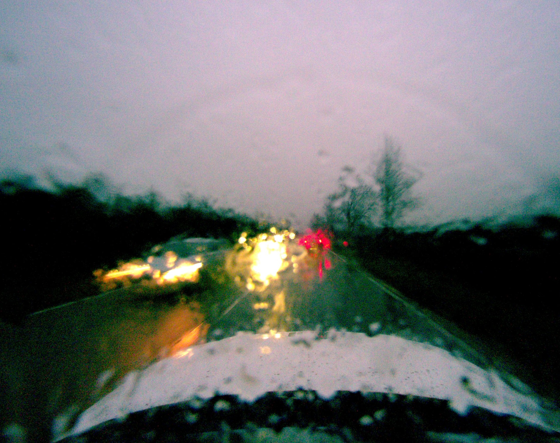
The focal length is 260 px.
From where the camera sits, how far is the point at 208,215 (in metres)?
27.5

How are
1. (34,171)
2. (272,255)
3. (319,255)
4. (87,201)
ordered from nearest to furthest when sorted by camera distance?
(34,171), (87,201), (319,255), (272,255)

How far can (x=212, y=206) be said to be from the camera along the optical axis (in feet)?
113

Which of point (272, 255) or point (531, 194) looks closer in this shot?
point (531, 194)

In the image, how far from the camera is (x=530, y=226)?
22.1 ft

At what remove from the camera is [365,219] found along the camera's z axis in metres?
30.4

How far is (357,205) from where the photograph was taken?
33.3 meters

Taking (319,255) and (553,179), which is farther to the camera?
(319,255)

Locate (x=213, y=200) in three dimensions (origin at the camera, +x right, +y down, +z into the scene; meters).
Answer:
(-8.40, -2.60, 34.37)

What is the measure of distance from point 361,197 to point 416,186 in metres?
15.1

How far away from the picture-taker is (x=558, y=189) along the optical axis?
18.9 ft

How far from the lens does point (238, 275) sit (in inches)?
385

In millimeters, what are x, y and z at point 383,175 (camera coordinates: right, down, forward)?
(7875, -3435, 18974)

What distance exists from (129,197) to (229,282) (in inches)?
454

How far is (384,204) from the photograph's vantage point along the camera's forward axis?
61.6 ft

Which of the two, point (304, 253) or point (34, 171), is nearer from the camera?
point (34, 171)

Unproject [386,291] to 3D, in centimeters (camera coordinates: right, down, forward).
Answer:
(295, 191, 677)

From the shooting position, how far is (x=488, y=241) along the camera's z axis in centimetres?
789

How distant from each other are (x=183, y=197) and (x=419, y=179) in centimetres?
2500

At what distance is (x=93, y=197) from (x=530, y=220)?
1820 cm

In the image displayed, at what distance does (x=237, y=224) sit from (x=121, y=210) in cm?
2415

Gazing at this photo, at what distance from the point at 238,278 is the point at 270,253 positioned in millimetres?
18458

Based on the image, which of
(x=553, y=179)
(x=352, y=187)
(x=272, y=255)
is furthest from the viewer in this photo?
(x=352, y=187)
